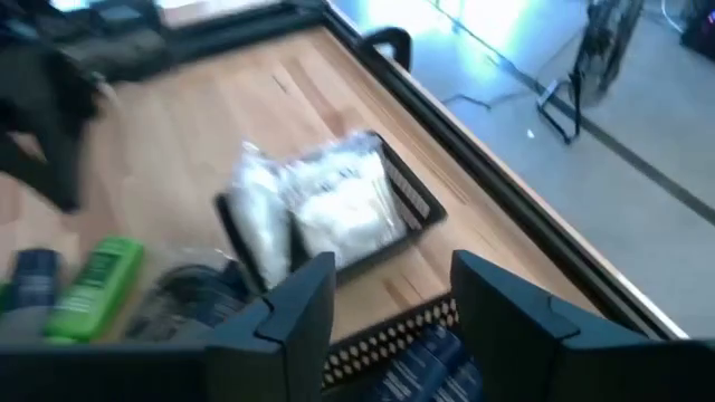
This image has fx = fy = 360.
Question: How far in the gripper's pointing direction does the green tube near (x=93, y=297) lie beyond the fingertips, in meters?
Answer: 0.132 m

